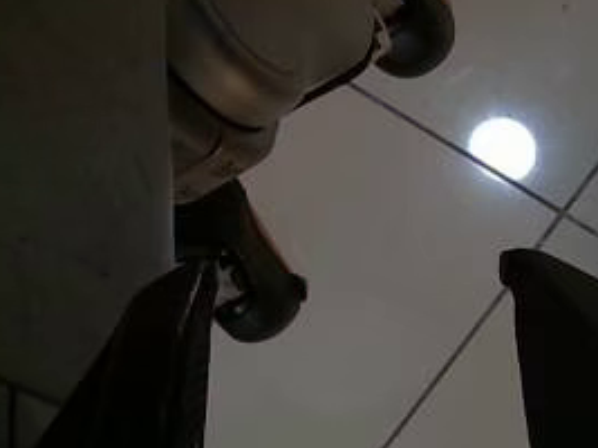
Is pixel (413, 238) at less than 400 mm from the camera? Yes or no? no
how far is it pixel (460, 314) to pixel (547, 213)
(Unit: mm) Roughly is fine. Tell me briefly. Looks like 102 mm.
Pixel (305, 256) — depth (mm)? Roughly is fine. Tell me briefly. About 667 mm from the camera.
If I'm looking through this camera, how far away is pixel (460, 314) (mm)? Roughly is fine. Tell me briefly. 662 mm or so.
